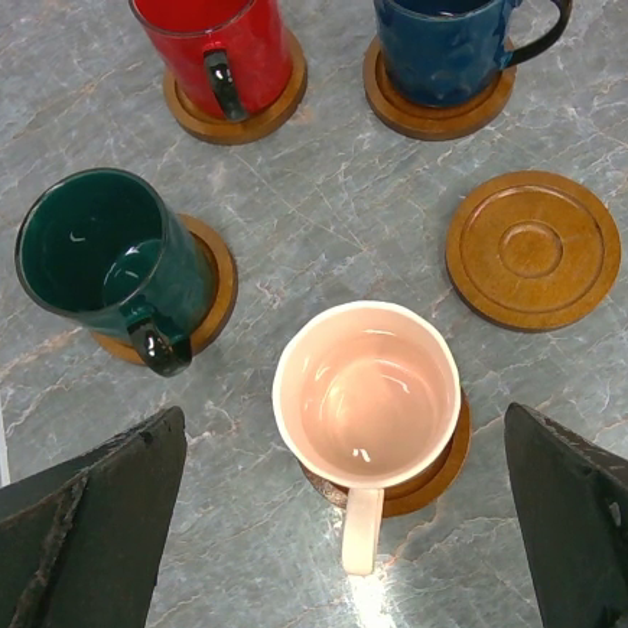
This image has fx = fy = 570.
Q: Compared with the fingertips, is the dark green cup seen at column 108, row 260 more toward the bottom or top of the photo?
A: The dark green cup seen at column 108, row 260 is closer to the top edge than the fingertips.
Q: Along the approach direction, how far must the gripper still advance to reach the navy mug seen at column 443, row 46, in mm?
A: The navy mug seen at column 443, row 46 is 274 millimeters ahead.
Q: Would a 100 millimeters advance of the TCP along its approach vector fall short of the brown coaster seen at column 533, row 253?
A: yes
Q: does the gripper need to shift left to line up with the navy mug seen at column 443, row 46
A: no
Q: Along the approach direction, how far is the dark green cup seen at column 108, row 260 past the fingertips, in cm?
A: Approx. 20.8 centimeters.
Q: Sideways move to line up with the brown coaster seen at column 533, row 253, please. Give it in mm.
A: Roughly 121 millimeters to the right for the brown coaster seen at column 533, row 253.
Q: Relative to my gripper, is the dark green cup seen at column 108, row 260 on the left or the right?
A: Going by the photo, left.
